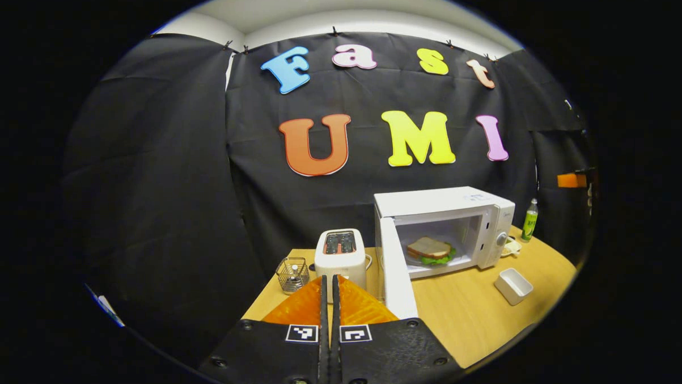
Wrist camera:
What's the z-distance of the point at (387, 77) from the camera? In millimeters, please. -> 681
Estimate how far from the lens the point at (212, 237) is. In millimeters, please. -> 556
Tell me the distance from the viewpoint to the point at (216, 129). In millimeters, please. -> 601
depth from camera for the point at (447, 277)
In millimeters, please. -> 401
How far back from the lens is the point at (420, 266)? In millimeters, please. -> 438
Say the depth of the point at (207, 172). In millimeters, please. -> 566
